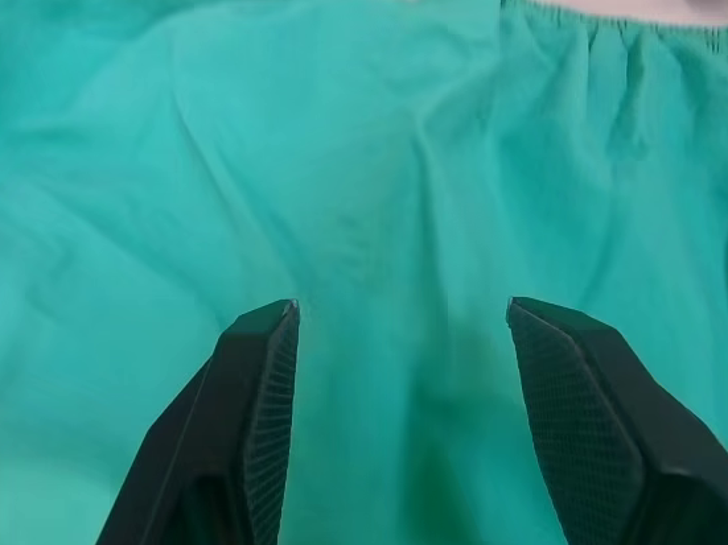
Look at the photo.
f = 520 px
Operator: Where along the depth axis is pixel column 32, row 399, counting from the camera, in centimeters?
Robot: About 11.8cm from the camera.
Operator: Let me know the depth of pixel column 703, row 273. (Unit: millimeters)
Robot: Estimated at 155mm.
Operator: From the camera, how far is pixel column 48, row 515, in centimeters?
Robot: I'd estimate 10.8cm.
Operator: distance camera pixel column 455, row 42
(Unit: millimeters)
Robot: 179mm from the camera.
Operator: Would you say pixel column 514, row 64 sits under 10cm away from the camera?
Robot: Nope.
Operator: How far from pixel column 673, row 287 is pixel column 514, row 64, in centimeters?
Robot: 9.2cm
